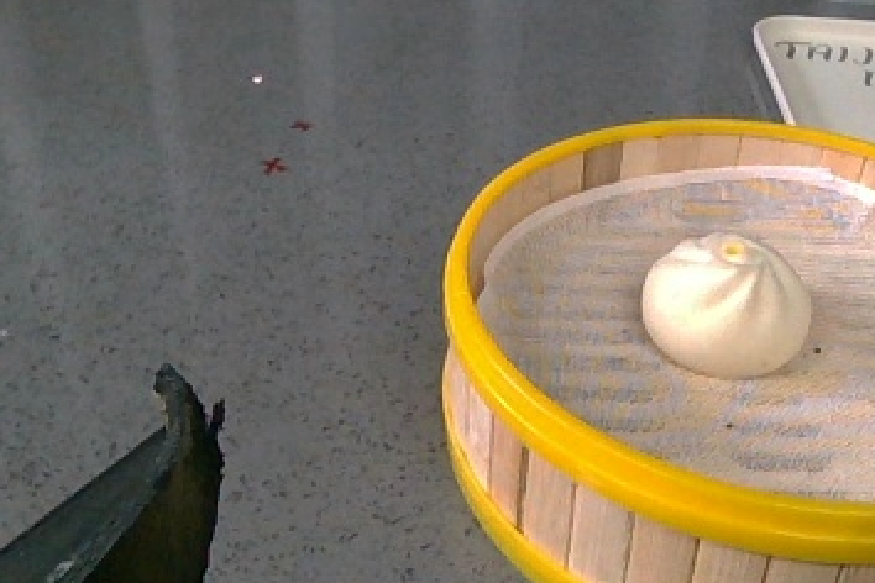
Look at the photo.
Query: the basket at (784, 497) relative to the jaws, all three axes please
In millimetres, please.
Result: To touch the basket, the robot must shift its gripper 52mm to the right, 103mm down and 97mm forward.
